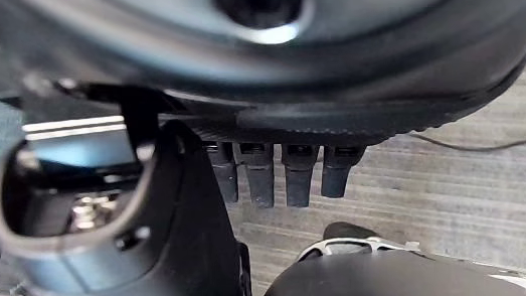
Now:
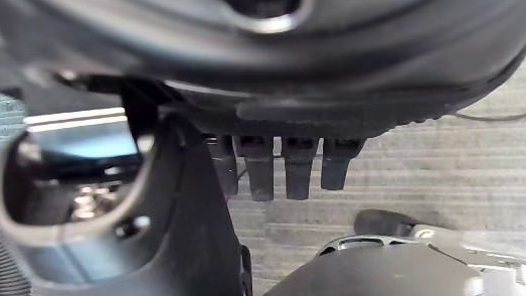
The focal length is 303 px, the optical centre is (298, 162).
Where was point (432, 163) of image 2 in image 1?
[404, 184]
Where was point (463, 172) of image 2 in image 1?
[431, 196]
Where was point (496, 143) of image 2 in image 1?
[466, 172]
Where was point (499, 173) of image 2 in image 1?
[465, 201]
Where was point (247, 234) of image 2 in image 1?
hidden
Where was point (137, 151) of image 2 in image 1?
moved
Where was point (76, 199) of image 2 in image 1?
moved
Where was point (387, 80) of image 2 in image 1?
on the gripper
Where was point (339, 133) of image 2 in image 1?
on the gripper
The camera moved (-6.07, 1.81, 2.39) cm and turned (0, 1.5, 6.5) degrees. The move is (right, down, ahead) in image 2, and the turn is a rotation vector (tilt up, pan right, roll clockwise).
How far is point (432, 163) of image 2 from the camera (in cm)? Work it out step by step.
In image 1: (404, 184)
Lens distortion: small
Without the rotation = (404, 184) rotated by (0, -1.5, -6.5) degrees = (397, 172)
Parallax in x = 397 - 432 = -35 px
Pixels from centre = 397 - 298 = 99 px
Depth = (focal length × move right - pixels from centre × move ahead) / parallax = (303 × (-6.07) - 99 × 2.39) / (-35) = (-1839.21 - 236.61) / (-35) = -2075.82 / (-35) = 59.3 cm
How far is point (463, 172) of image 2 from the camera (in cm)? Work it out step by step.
In image 1: (431, 196)
Lens distortion: small
Without the rotation = (431, 196) rotated by (0, -1.5, -6.5) degrees = (425, 181)
Parallax in x = 425 - 463 = -38 px
Pixels from centre = 425 - 298 = 127 px
Depth = (focal length × move right - pixels from centre × move ahead) / parallax = (303 × (-6.07) - 127 × 2.39) / (-38) = (-1839.21 - 303.53) / (-38) = -2142.74 / (-38) = 56.4 cm
